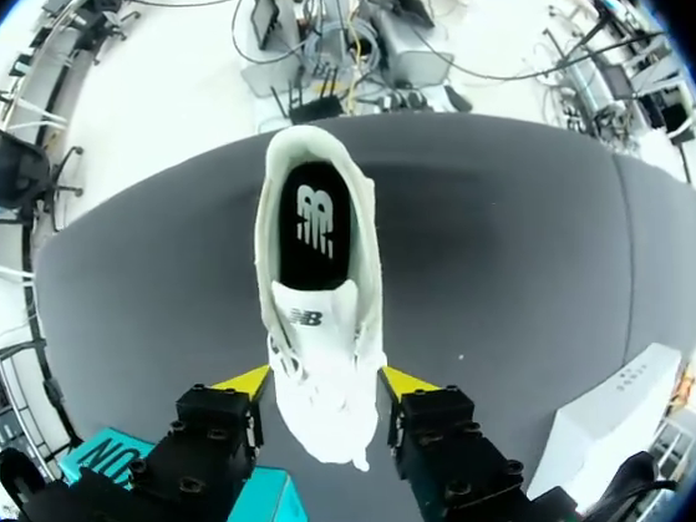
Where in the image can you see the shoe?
[318, 339]

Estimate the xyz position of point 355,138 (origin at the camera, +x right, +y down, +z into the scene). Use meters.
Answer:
(0.009, -0.126, 0.252)

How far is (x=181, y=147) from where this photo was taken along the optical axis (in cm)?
102.1

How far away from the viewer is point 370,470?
0.25 m

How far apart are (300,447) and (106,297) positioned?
1.140 ft

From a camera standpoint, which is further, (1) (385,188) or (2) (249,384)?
(1) (385,188)

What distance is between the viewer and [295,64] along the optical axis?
72.7 centimetres

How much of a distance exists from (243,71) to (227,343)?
0.90 m

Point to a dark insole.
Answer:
(313, 219)

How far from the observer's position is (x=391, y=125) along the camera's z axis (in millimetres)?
251

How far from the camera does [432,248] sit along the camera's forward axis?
0.25 m

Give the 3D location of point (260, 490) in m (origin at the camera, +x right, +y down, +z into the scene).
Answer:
(-0.099, 0.276, 0.213)

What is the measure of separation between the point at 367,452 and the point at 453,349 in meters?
0.16

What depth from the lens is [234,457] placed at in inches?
2.25

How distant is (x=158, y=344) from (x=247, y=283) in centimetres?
15.9

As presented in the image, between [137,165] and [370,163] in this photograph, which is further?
[137,165]

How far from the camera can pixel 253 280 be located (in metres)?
0.26

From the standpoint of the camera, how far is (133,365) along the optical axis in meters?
0.26

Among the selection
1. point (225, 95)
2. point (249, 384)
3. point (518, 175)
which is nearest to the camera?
point (249, 384)
